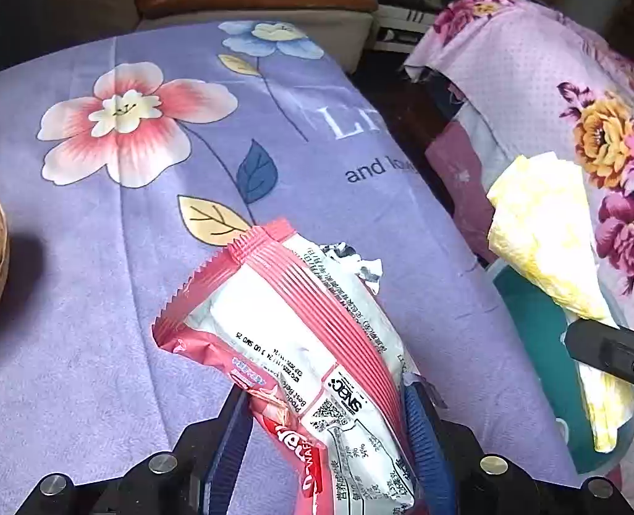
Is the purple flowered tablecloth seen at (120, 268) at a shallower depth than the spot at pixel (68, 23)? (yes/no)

Yes.

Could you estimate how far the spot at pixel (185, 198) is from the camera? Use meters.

0.219 meters.

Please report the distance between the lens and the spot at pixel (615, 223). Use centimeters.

39.2 centimeters.

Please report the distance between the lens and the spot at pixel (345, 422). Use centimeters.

9.5 centimeters.

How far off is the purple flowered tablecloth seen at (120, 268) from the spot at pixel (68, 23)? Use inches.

32.2 inches.

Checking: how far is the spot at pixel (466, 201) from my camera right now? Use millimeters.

667 millimeters.

